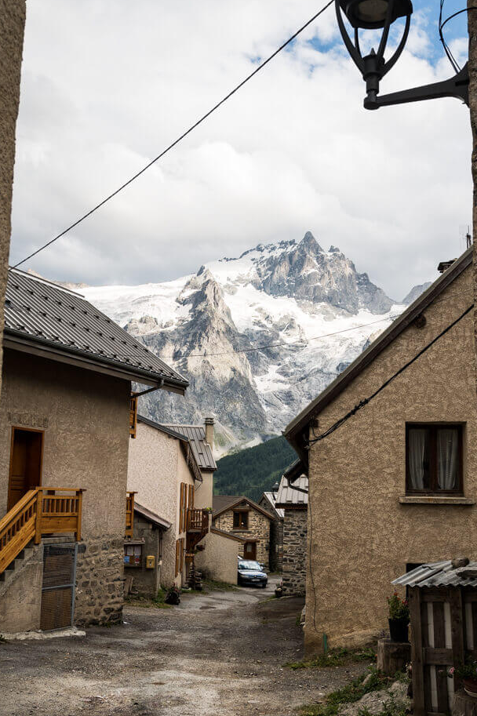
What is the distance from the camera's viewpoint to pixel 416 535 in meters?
11.5

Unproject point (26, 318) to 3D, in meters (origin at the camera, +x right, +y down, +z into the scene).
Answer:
(-4.18, -0.76, 13.69)

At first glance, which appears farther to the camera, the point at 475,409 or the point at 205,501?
the point at 205,501

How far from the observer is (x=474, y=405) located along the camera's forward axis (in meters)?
11.6

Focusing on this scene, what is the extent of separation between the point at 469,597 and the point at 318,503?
557 centimetres

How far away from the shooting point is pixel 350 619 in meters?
11.3

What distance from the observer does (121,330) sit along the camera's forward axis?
1766 cm

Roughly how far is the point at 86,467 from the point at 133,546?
1007 cm

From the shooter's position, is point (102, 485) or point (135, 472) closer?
point (102, 485)

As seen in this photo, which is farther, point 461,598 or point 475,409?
point 475,409

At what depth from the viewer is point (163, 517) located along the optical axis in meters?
28.0

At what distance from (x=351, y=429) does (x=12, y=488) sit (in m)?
6.96

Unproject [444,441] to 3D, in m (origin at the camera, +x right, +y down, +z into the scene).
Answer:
(3.67, 1.50, 11.96)

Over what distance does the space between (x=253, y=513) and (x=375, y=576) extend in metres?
37.0

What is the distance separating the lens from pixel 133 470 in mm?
27607

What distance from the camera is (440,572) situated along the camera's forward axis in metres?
6.42

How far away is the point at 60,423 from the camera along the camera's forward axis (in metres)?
14.4

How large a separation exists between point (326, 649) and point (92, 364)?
726 centimetres

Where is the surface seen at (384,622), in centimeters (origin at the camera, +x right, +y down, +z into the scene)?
(245, 445, 1116)

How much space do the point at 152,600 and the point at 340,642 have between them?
43.7ft

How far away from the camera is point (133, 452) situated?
2759cm

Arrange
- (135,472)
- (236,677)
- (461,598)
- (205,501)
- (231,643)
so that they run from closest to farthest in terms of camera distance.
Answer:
(461,598), (236,677), (231,643), (135,472), (205,501)

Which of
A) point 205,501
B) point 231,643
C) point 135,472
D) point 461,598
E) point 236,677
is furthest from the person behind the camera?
point 205,501
